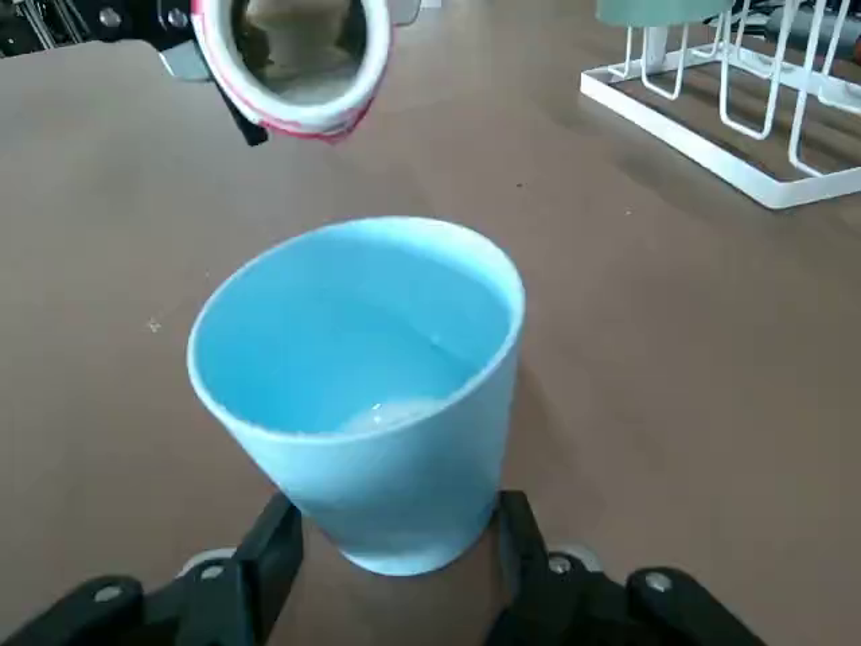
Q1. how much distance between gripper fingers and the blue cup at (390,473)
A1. 0.059 meters

